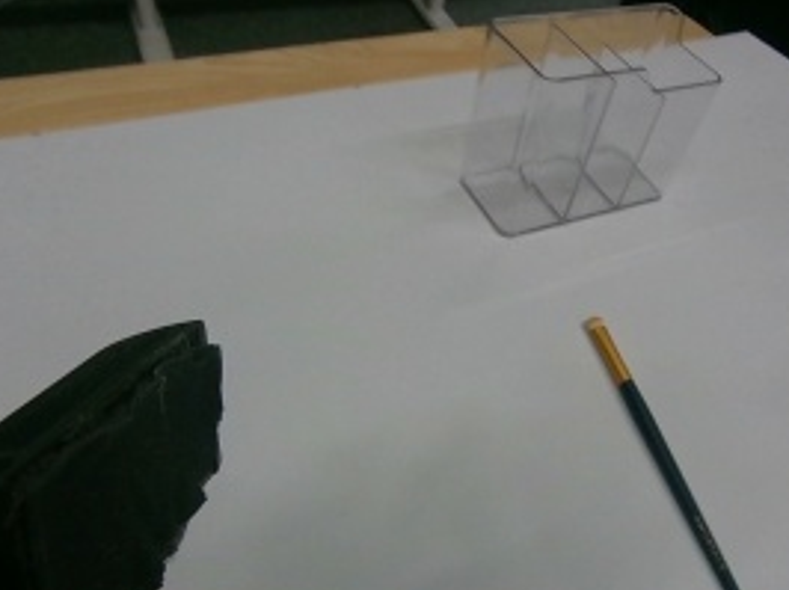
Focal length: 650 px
Operator: For someone standing behind the camera and looking the same way, is the organizer at pixel 588,117 to their left or right?
Robot: right
Operator: Which half of the photo could be discarded by mistake without losing the organizer at pixel 588,117, right or left?
Robot: left
